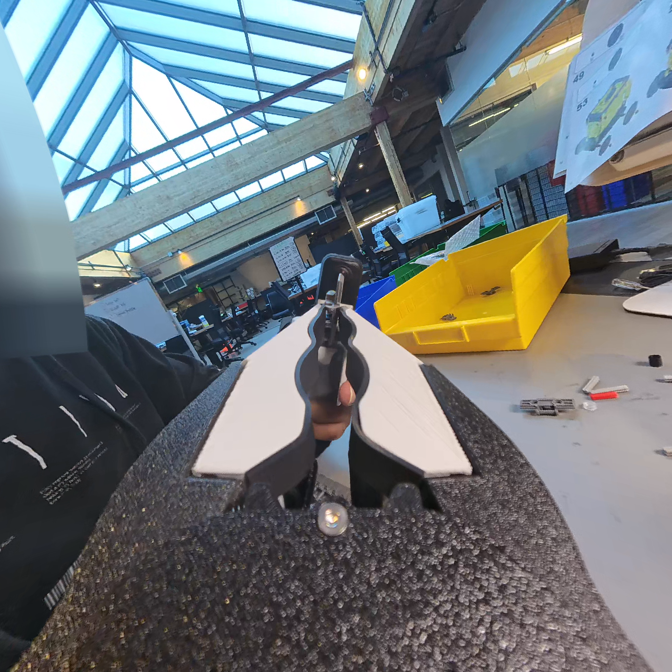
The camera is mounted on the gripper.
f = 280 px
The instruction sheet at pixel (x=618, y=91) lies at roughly 273 mm from the camera.
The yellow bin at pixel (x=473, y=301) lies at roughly 572 mm from the camera.
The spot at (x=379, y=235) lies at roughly 4997 mm from the camera.
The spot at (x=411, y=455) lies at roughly 67 mm from the camera.
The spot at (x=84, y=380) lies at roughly 291 mm from the camera.
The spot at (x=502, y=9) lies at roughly 3477 mm from the camera.
